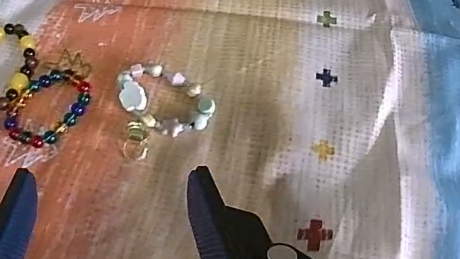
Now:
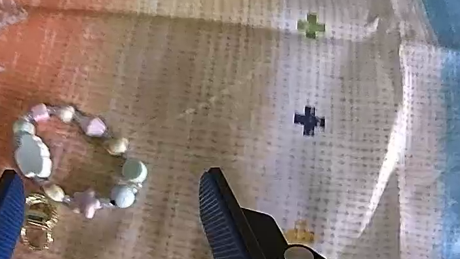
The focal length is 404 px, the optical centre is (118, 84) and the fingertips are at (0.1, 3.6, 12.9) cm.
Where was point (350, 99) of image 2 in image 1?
[355, 65]
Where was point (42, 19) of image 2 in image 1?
[133, 12]
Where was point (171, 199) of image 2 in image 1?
[232, 125]
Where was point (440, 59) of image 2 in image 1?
[422, 40]
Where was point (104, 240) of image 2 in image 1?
[185, 151]
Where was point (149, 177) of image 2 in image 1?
[216, 110]
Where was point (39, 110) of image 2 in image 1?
[136, 68]
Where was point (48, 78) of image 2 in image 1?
[141, 49]
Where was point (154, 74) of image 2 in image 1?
[218, 47]
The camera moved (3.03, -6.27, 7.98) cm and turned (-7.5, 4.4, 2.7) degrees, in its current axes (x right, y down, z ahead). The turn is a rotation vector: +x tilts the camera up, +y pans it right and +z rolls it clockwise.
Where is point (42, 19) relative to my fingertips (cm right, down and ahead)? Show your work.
In image 1: (133, 12)
Lens distortion: small
Without the rotation = (133, 12) rotated by (7.5, -4.4, -2.7) degrees = (97, -44)
Disparity in y = -44 - 19 = -63 px
Pixels from centre = -44 - 84 = -128 px
Depth = (focal length × move down - pixels from centre × move ahead) / disparity = (404 × (-6.27) - (-128) × 7.98) / (-63) = (-2533.08 - (-1021.44)) / (-63) = -1511.64 / (-63) = 24.0 cm
Right of the camera = (x - centre x) × depth / focal length = (42 - 118) × 24.0 / 404 = -4.5 cm
Down from the camera = (y - centre y) × depth / focal length = (19 - 84) × 24.0 / 404 = -3.9 cm
From the fingertips = (right, down, depth) - fingertips = (-4.5, -3.9, 24.0) - (0.1, 3.6, 12.9) = (-4.6, -7.5, 11.1) cm
Between the fingers? no
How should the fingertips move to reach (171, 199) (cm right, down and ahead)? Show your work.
In image 1: (232, 125)
Lens distortion: small
Without the rotation = (232, 125) rotated by (7.5, -4.4, -2.7) degrees = (199, 67)
Disparity in y = 67 - 199 = -132 px
Pixels from centre = 67 - 84 = -17 px
Depth = (focal length × move down - pixels from centre × move ahead) / disparity = (404 × (-6.27) - (-17) × 7.98) / (-132) = (-2533.08 - (-135.66)) / (-132) = -2397.42 / (-132) = 18.2 cm
Right of the camera ≈ 2.5 cm
Down from the camera ≈ 5.3 cm
From the fingertips = (right, down, depth) - fingertips = (2.5, 5.3, 18.2) - (0.1, 3.6, 12.9) = (2.4, 1.7, 5.3) cm
Between the fingers? no
